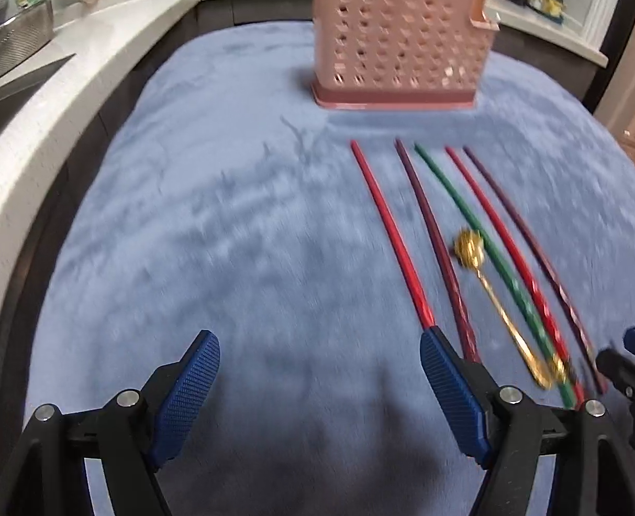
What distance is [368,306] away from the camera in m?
0.180

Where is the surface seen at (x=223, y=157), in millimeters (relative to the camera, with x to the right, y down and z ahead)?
(-76, -80, 243)

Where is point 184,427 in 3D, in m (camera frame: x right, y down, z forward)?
(-0.038, 0.049, 0.078)

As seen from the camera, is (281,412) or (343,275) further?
(343,275)

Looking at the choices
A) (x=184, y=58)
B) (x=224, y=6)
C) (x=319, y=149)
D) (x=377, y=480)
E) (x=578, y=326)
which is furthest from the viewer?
(x=224, y=6)

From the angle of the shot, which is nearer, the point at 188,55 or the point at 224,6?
the point at 188,55

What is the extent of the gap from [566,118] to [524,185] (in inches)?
8.61

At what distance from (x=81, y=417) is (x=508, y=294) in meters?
0.230

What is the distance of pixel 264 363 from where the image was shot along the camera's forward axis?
6.28 inches

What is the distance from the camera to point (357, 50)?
0.240 meters

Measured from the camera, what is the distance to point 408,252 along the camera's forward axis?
0.659 feet

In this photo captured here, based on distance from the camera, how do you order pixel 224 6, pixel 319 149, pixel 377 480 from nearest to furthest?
1. pixel 377 480
2. pixel 319 149
3. pixel 224 6

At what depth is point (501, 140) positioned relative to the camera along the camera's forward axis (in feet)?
0.888

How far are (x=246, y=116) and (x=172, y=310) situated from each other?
0.641ft

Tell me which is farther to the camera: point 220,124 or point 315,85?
point 315,85

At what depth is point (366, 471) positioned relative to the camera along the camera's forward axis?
0.133 metres

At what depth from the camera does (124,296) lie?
173 mm

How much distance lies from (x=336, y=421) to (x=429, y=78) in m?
0.303

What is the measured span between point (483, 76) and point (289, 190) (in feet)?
1.140

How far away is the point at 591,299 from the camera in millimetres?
181

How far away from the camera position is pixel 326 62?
0.831 feet

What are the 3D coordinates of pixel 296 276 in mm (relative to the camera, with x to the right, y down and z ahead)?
(-12, 11, 188)

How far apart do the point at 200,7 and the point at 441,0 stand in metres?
0.667
